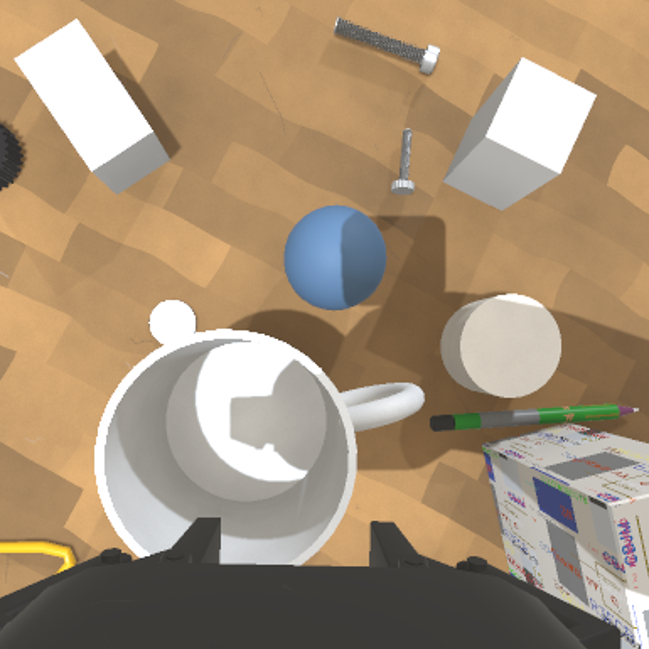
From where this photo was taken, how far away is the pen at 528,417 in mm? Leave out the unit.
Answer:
245
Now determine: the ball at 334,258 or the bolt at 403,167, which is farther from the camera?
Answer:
bolt
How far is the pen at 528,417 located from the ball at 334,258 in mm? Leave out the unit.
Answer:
138
